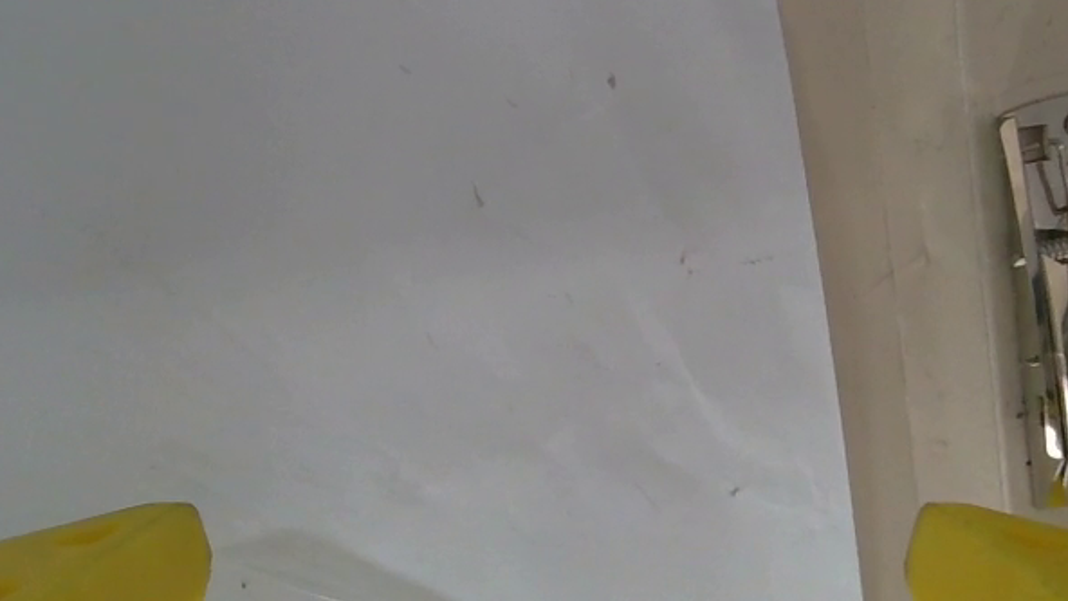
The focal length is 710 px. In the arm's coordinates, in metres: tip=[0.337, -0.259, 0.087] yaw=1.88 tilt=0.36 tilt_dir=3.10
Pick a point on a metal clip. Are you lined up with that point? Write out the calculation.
Metal clip: at (1056, 139)
Where the gripper would land: (518, 401)
Error right in the picture ≈ 0.127 m
Error up in the picture ≈ 0.058 m
Picture right, in the arm's axes = (cos(yaw), sin(yaw)) = (cos(1.88), sin(1.88)) = (-0.304, 0.953)
Picture up, in the arm's axes = (-sin(yaw), cos(yaw)) = (-0.953, -0.304)
Move = error right × picture right + error up × picture up = 0.127 × (-0.304, 0.953) + 0.058 × (-0.953, -0.304) = (-0.094, 0.103) m
Target = tip + move = (0.337, -0.259) + (-0.094, 0.103) = (0.243, -0.156) m
Length of the move = √((-0.094)² + 0.103²) = 0.139 m
Lined up (within 0.02 m)? 0.139 ≥ 0.02, so no
